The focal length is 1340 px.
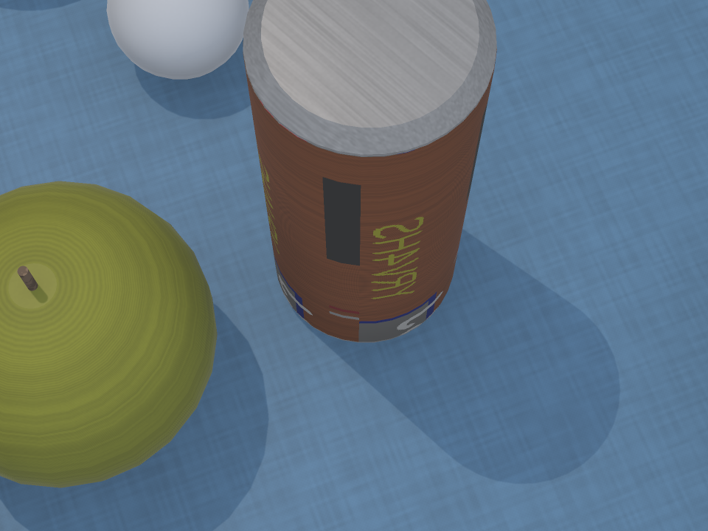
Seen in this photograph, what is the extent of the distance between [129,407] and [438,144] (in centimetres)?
10.6

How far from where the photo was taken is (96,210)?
33.4 centimetres

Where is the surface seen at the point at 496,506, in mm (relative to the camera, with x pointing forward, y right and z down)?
(375, 40, 67)

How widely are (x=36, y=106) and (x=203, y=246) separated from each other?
0.236ft

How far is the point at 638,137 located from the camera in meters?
0.42

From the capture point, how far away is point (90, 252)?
1.067 ft

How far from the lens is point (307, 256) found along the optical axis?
1.100 ft

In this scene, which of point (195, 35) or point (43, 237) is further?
point (195, 35)

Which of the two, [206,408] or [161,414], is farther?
[206,408]

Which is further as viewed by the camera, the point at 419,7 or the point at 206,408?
the point at 206,408

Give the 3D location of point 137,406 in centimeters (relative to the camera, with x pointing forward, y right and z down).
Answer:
(32.7, -5.3, 3.4)

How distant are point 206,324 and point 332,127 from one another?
3.68 inches

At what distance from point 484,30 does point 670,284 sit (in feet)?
0.49

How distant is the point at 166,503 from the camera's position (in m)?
0.38

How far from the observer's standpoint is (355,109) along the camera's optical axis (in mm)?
269

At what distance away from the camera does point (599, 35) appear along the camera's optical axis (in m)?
0.43

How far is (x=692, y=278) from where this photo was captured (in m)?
0.40

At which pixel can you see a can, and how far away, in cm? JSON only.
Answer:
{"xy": [367, 151], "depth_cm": 27.0}
